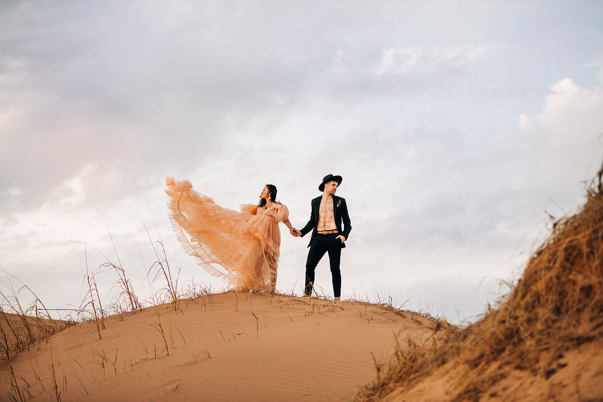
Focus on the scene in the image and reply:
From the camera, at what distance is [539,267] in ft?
10.2

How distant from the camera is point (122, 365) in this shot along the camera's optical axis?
598 cm

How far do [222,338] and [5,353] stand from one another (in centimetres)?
401

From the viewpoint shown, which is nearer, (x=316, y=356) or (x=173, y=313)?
(x=316, y=356)

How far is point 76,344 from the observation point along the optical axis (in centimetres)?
740

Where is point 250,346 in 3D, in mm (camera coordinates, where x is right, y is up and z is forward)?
(-643, -1846, 5953)

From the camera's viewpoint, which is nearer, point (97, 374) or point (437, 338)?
point (437, 338)

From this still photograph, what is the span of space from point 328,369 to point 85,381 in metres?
2.95

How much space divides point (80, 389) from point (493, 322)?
4633 millimetres

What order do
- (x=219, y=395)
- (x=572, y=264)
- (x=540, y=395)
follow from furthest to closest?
1. (x=219, y=395)
2. (x=572, y=264)
3. (x=540, y=395)

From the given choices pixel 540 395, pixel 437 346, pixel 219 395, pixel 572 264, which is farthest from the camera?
pixel 219 395

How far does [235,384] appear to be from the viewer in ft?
16.4

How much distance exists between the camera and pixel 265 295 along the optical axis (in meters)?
8.91

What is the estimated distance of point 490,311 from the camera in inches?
134

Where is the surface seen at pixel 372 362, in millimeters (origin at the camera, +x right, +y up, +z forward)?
(775, -1758, 5141)

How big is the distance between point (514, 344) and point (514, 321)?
5.6 inches

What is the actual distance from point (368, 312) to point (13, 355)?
18.8 ft

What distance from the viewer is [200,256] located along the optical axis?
9484 millimetres

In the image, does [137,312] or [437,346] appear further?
[137,312]

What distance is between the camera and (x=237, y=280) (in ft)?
30.7

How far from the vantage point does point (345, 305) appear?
8.06 meters

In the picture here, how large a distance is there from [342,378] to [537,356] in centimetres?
248

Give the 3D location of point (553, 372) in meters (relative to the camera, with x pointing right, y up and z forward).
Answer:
(1.41, -0.96, 2.63)
